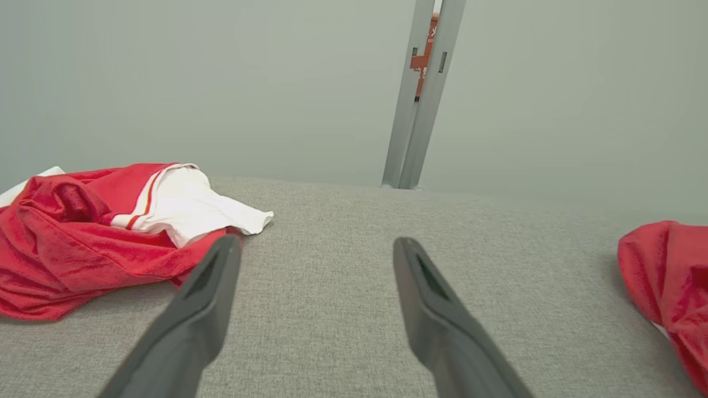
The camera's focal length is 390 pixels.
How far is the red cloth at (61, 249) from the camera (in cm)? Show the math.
Physical size: about 9.0 cm
Edge pixels: (39, 176), (79, 305)
Size in pixels = sqrt((79 - 39)^2 + (305 - 176)^2) = 135 px
Depth = focal length * physical size / size in pixels = 390 * 9.0 / 135 = 26.0 cm
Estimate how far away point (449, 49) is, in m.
0.659
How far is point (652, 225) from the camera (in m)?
0.321
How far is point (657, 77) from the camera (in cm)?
67.9
